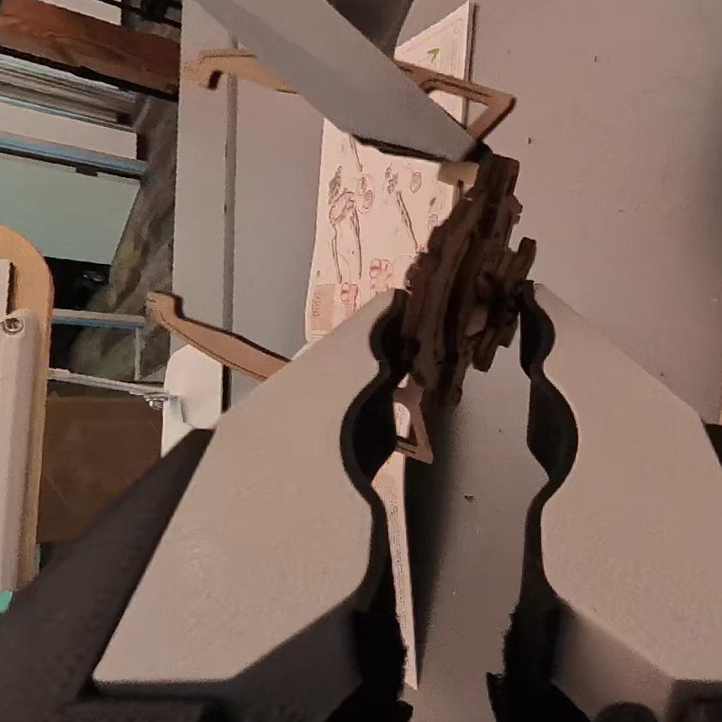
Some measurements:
Q: What's the range from the camera to the point at (667, 544)?
A: 2.8 inches
Q: Does the point at (171, 418) appear closer to the camera than the point at (363, 201) in this picture?
A: no
Q: I'm trying to figure out how much farther back the point at (317, 265) is than the point at (317, 39). Any idea?
A: 11.1 inches
Q: How far does the point at (317, 265) sit from the point at (667, 544)?
A: 13.7 inches
Q: Work out how far the point at (195, 682) is from the camera's viewpoint.
A: 2.7 inches
Q: How far does the point at (185, 294) lie from the point of view of this shot?
A: 26.1 inches
Q: Distance between the point at (317, 39) and the point at (171, 418) please
A: 21.8 inches
